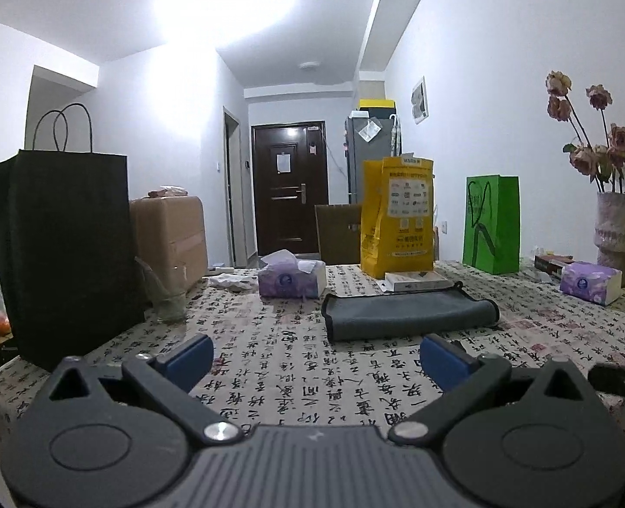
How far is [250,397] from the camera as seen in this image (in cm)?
34.0

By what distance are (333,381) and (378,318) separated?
0.475 ft

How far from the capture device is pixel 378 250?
2.642 ft

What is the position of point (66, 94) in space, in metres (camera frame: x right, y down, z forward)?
(-2.846, -1.845, 2.594)

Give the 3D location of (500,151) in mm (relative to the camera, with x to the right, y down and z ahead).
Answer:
(909, -501, 1326)

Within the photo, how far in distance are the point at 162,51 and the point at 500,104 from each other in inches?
127.05

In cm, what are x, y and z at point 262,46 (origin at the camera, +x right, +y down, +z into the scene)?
(-58.5, -238.0, 315.0)

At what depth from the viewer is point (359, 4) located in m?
2.291

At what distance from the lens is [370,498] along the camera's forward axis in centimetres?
4.0

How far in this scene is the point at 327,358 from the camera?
0.426m

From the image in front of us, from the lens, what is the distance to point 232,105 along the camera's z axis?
12.933 ft

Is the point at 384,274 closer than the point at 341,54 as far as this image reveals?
Yes

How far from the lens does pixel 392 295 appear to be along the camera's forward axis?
2.142 ft

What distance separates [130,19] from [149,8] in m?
0.255

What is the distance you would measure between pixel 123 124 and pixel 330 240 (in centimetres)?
275.0

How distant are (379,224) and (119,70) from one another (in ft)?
11.778

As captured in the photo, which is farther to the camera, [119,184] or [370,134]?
[370,134]

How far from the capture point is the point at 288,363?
1.370 feet

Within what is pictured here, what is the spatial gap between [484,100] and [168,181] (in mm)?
2745

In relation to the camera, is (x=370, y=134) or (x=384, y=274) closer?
(x=384, y=274)

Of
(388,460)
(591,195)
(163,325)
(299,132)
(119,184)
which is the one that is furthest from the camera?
(299,132)

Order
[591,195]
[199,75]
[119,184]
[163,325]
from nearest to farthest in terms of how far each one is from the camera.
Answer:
[119,184] → [163,325] → [591,195] → [199,75]

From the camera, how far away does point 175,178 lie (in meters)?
2.887
